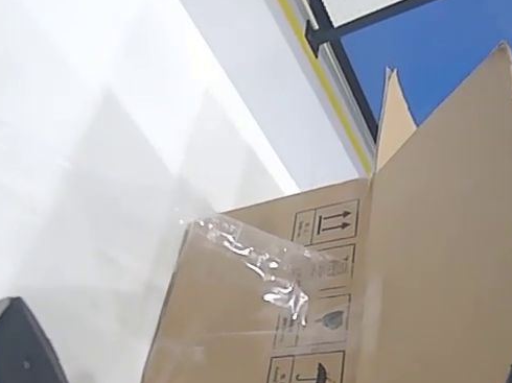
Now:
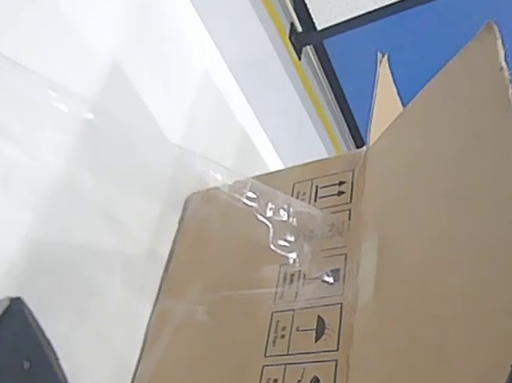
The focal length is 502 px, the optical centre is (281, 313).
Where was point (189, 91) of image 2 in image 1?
[190, 112]
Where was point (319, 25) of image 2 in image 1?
[335, 22]
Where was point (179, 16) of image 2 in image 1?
[177, 34]
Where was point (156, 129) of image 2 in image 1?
[153, 157]
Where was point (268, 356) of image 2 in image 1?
out of view
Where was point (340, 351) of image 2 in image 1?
out of view
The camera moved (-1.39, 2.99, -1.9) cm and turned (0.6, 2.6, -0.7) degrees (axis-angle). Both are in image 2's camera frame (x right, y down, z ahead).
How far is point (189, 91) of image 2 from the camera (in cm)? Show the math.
Same point in image 1: (190, 112)
Lens distortion: small
With the camera's turn undone = (190, 112) rotated by (-0.6, -2.6, 0.7) degrees = (169, 115)
Shift in y = 115 - 91 = 24 px
Pixels from centre = 115 - 313 = -198 px
Depth = (focal length × move down - pixels from centre × move ahead) / shift = (502 × 2.99 - (-198) × (-1.9)) / 24 = (1500.98 - 376.2) / 24 = 1124.78 / 24 = 46.9 cm
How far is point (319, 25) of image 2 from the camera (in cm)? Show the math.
Same point in image 1: (335, 22)
Lens distortion: too large to triangulate
Estimated depth ≈ 234.3 cm
